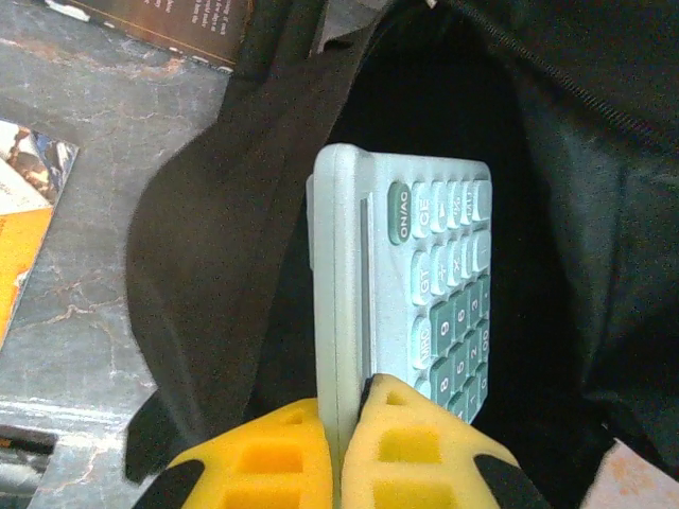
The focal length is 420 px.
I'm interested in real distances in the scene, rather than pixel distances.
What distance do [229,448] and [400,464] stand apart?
27mm

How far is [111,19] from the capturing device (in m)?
0.262

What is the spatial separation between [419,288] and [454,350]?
45 millimetres

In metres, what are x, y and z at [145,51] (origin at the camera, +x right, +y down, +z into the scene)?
(-0.126, -0.137, 0.277)

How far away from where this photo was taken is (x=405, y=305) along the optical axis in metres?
0.114

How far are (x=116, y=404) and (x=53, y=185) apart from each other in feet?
0.515

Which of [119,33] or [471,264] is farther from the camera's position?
[119,33]

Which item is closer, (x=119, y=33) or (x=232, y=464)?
(x=232, y=464)

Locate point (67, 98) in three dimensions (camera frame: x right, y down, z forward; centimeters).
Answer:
(-16.9, -9.9, 26.1)

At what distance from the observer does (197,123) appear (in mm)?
297

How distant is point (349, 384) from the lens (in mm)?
78

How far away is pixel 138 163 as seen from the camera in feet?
0.932

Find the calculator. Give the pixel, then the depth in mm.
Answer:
(424, 287), 125 mm

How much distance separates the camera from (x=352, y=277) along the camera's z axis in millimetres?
77

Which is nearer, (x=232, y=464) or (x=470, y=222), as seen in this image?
(x=232, y=464)

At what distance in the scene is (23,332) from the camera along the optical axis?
0.873 feet

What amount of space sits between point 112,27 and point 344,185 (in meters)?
0.271

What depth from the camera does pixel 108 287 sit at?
28.5cm
